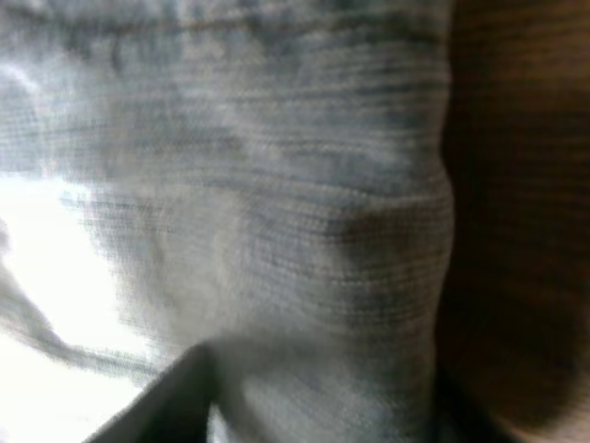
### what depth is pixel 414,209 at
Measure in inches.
2.9 inches

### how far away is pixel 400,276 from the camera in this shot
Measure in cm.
7.5 centimeters

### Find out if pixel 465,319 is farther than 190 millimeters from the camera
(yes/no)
no

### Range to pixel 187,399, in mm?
74 millimeters

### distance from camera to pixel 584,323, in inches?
3.1 inches

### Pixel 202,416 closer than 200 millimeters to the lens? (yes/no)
yes

